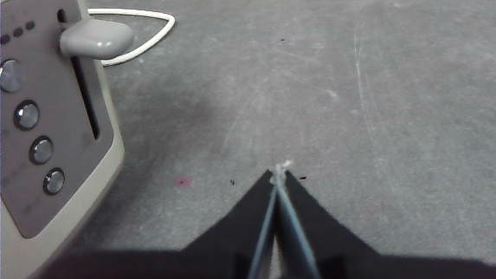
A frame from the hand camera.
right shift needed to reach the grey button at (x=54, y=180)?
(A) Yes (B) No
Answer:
B
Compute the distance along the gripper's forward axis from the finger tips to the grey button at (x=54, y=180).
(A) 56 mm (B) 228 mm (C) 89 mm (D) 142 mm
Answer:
A
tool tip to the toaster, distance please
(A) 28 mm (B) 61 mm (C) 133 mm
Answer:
C
